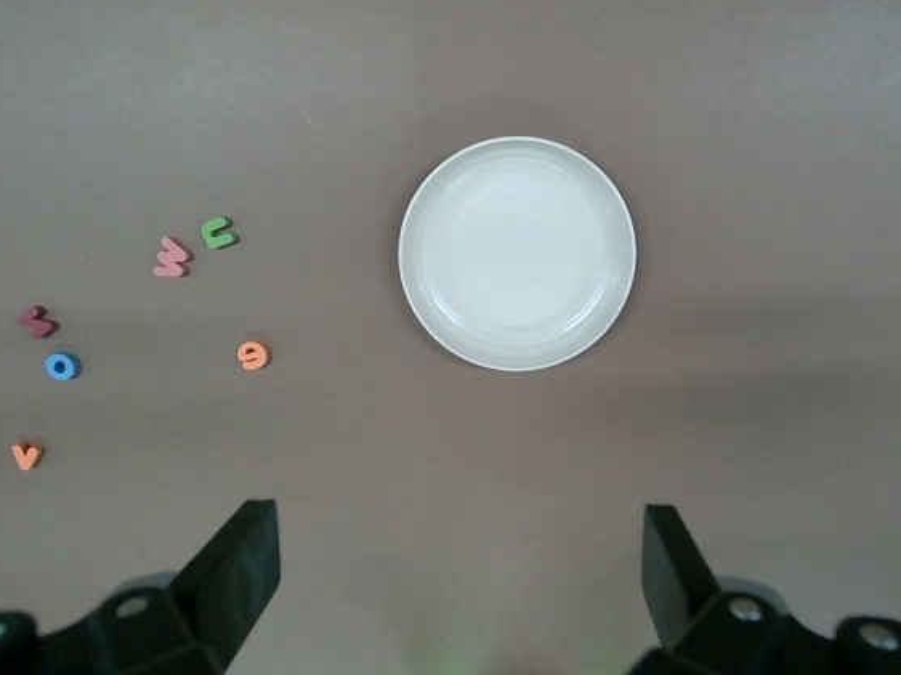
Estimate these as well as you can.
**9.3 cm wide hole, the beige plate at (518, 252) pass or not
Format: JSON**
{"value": false}

